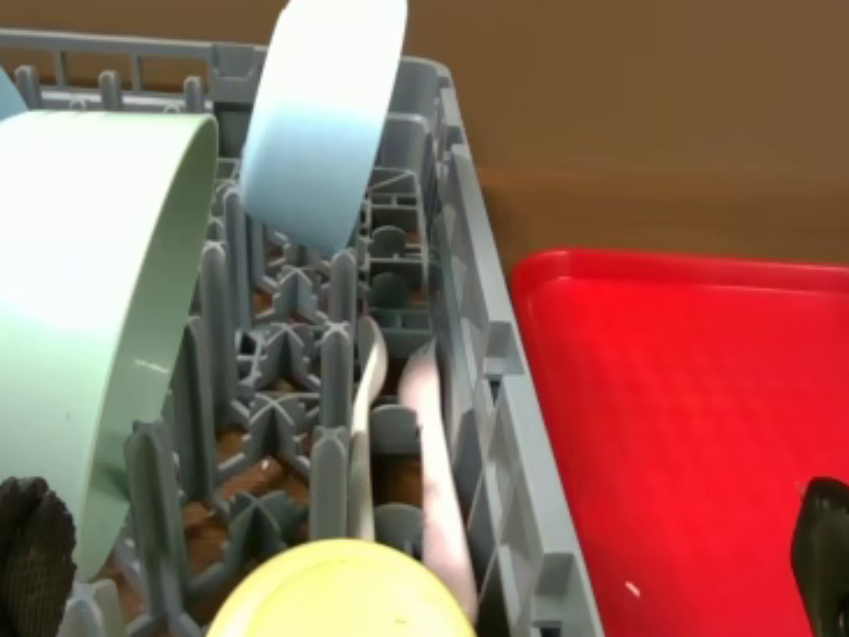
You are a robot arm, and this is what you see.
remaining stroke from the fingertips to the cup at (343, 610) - 3.3 cm
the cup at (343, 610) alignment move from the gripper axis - left 1.7 cm, down 5.9 cm
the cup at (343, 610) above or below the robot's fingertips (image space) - below
